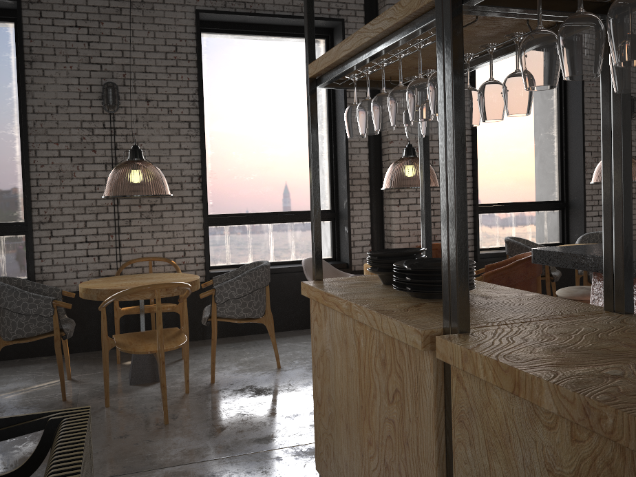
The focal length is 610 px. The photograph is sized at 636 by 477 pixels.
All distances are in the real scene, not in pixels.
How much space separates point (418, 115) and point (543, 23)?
1.64 ft

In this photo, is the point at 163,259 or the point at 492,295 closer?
the point at 492,295

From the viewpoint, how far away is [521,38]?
2.03 m

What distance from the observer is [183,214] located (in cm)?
619

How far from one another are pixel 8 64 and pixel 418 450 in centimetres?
567

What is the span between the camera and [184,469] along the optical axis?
3277 mm

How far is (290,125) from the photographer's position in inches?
268

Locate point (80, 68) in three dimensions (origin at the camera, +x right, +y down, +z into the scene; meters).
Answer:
(-2.27, -1.63, 5.78)

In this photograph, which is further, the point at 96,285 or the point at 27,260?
the point at 27,260

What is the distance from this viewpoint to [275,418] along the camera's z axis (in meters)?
4.00

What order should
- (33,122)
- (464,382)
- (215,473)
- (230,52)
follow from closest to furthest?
1. (464,382)
2. (215,473)
3. (33,122)
4. (230,52)

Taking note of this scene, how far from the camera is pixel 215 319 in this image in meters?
4.76

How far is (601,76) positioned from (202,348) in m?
4.76

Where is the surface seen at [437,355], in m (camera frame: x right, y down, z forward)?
(0.32, 0.32, 1.66)

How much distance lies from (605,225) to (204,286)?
12.8 feet

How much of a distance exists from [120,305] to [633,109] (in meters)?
6.67

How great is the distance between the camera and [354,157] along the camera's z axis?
675 cm

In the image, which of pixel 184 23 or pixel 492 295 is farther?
pixel 184 23

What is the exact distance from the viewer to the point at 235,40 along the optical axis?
6.55m

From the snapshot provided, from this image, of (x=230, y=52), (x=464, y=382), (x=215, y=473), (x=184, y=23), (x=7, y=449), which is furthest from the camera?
(x=230, y=52)

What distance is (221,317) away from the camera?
4895 millimetres

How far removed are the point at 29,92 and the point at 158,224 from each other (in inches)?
67.5

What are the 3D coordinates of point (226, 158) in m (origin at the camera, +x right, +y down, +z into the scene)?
(-0.99, -0.87, 6.59)
